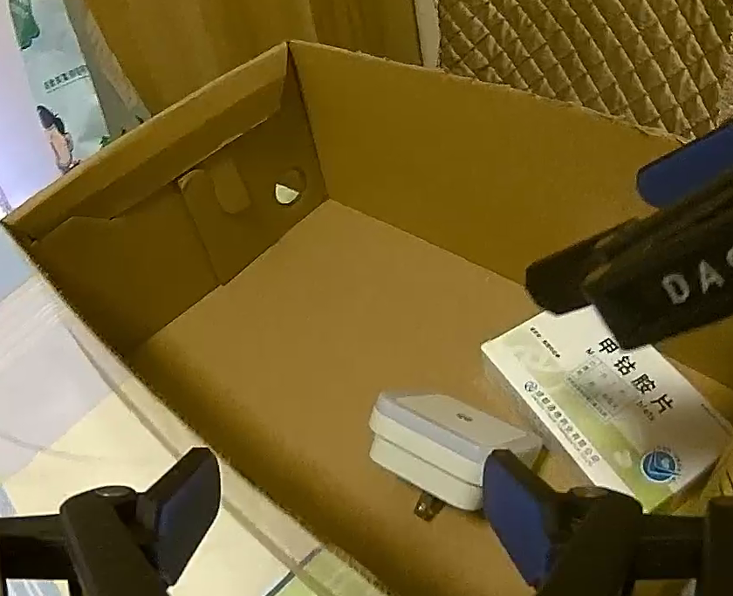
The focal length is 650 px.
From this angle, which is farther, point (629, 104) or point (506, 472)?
point (629, 104)

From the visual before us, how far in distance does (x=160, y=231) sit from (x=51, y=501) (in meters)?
0.17

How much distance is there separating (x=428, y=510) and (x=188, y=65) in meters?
0.55

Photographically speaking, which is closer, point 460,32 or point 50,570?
point 50,570

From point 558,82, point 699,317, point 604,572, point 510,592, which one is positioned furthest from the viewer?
point 558,82

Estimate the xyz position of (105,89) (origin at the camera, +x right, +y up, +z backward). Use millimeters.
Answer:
(-177, 142, -402)

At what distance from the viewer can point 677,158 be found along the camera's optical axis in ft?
0.70

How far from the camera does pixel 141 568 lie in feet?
0.25

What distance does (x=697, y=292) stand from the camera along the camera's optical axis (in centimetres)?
11.8

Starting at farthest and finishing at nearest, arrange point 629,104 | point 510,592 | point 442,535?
point 629,104 > point 442,535 > point 510,592

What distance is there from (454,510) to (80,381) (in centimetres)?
24.8

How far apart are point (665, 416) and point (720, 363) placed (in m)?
0.05

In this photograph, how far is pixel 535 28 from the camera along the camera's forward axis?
702mm

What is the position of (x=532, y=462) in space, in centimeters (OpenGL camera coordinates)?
(7.4, -7.3, -27.8)

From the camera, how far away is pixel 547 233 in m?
0.34

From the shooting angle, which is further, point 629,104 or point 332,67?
point 629,104

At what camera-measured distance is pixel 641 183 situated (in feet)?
0.74

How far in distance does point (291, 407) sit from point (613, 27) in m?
0.55

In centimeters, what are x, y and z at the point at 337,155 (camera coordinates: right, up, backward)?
(-2.0, 9.6, -43.2)

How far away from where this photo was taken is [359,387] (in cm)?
34.9

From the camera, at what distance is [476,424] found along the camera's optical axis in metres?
0.27

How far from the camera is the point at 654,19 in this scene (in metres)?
0.59
